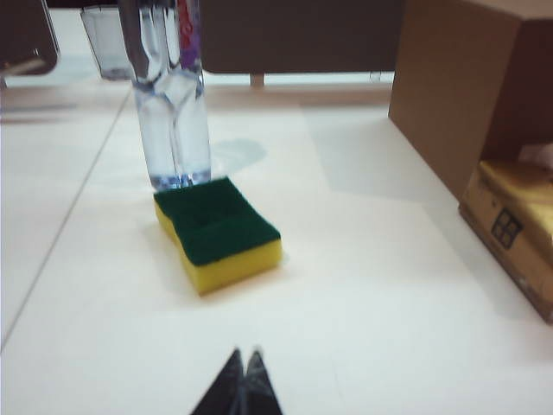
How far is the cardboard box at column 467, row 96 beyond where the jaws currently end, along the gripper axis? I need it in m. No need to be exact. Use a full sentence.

Projected onto the approach axis, the distance from the fingertips to the cardboard box at column 467, row 96 comes to 0.31m.

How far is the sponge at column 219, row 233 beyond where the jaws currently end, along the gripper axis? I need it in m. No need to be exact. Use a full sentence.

Projected onto the approach axis, the distance from the fingertips to the sponge at column 219, row 233 comes to 0.18m.

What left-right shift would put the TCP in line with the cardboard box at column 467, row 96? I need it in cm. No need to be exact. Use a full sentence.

The sideways correction needed to align the end effector with the cardboard box at column 467, row 96 is 18cm to the right.

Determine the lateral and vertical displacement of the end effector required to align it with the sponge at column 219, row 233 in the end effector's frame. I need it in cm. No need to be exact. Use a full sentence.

The sideways and vertical offset from the gripper's axis to the sponge at column 219, row 233 is 4cm to the left and 8cm down.

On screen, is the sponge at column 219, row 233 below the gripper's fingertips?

No.

